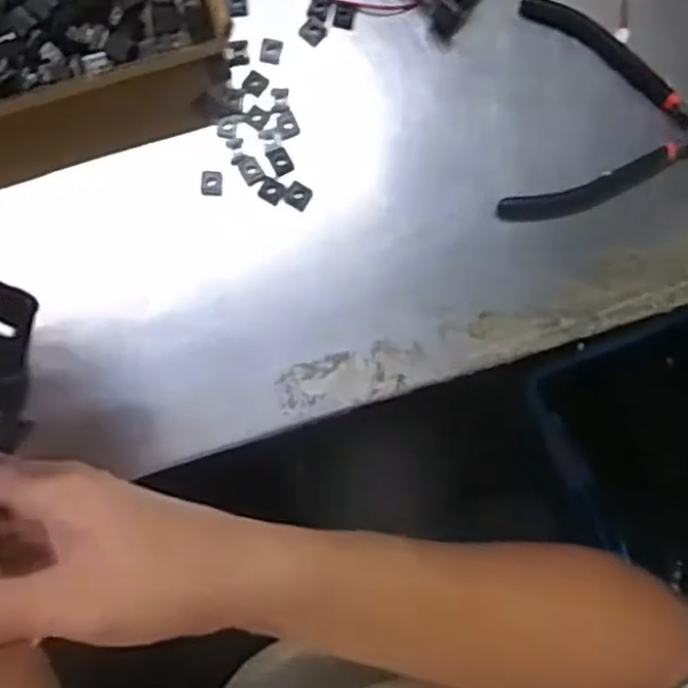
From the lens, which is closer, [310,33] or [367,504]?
[310,33]

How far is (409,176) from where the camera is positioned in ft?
1.39

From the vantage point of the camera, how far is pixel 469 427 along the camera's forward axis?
2.942 feet

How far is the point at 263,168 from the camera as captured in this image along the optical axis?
412mm

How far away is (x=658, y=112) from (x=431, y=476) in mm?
564

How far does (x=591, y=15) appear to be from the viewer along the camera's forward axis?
1.444 feet

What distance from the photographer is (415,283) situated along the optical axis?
41.7 centimetres

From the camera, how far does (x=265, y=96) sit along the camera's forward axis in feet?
1.37

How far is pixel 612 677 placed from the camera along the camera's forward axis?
1.232ft

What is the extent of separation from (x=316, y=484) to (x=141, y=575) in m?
0.66

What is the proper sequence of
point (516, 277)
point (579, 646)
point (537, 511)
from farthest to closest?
point (537, 511)
point (516, 277)
point (579, 646)

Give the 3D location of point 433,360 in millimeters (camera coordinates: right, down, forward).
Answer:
(48, 9, 414)

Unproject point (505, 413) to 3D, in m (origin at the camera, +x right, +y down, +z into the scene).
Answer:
(0.183, 0.078, 0.882)

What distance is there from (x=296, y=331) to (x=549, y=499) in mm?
564

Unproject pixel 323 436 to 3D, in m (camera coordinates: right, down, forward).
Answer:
(-0.025, 0.111, 0.928)

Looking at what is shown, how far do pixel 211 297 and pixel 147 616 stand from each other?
0.18m

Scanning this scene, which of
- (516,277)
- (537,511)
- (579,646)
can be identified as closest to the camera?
(579,646)

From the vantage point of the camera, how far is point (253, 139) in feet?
1.36

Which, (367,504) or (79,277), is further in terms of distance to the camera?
(367,504)

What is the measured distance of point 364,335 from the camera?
0.41 metres

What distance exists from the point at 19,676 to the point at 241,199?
24.9 centimetres

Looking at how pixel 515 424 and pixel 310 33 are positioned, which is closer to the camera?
pixel 310 33

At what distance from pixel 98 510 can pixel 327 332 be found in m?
0.17
